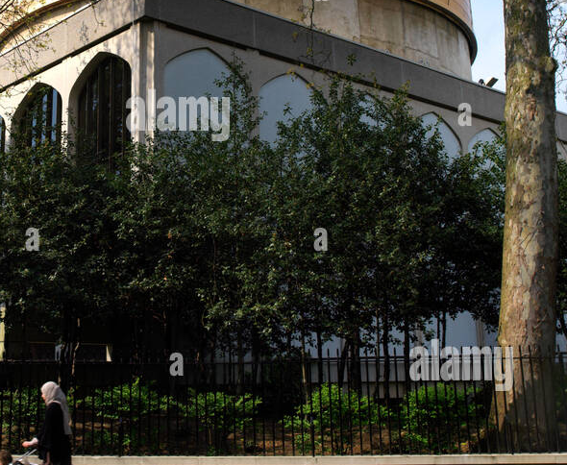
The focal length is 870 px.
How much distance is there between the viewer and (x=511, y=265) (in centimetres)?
1348

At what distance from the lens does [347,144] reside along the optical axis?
638 inches

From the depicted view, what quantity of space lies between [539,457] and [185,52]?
1373 cm

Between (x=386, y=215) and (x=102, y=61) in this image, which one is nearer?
(x=386, y=215)

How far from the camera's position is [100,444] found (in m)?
13.0

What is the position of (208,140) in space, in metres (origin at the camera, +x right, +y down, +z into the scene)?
(-1.51, -1.83, 17.32)

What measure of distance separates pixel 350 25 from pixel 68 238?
15.2 metres

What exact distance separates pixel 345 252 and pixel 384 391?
9.42 ft

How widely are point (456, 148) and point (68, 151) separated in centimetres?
1509

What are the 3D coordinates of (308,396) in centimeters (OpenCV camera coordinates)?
(36, 247, 1367)

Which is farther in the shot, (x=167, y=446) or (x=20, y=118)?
(x=20, y=118)

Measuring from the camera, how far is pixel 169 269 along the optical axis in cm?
1599

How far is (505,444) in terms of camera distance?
1258 cm

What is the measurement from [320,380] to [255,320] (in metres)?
1.98

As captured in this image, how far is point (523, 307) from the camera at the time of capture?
13260mm

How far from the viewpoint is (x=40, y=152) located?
17.2 meters

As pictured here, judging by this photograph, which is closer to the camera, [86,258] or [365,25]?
[86,258]

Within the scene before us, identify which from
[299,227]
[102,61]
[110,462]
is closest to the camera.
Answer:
[110,462]

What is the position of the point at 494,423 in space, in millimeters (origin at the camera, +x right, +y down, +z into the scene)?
(2893, 2628, 12866)

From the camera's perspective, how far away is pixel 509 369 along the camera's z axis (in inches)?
497

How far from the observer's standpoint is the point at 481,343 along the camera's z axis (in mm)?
26115

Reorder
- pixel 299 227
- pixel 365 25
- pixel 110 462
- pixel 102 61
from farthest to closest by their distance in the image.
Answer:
1. pixel 365 25
2. pixel 102 61
3. pixel 299 227
4. pixel 110 462

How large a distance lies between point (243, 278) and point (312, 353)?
25.0ft
